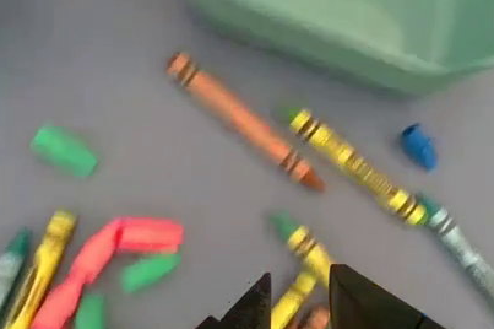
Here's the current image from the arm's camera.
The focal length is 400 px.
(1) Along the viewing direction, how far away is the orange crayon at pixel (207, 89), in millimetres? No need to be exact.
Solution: approx. 178 mm
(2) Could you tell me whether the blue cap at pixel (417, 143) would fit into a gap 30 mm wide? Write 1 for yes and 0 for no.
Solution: 1
